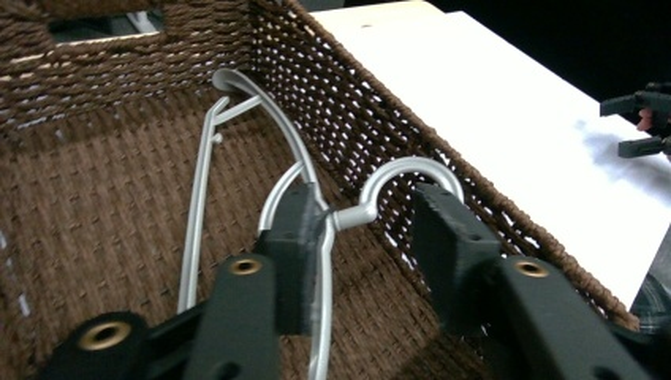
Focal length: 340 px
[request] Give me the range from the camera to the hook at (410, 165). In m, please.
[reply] 0.226 m
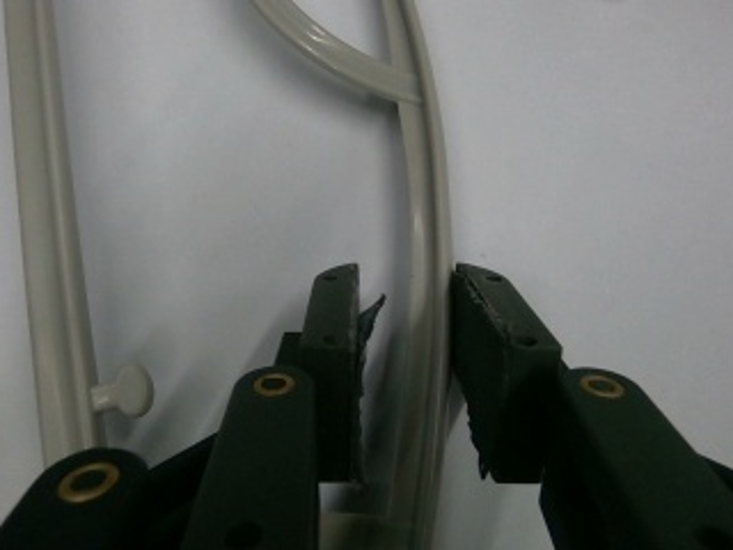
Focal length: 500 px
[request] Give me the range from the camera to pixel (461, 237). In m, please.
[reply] 0.128 m
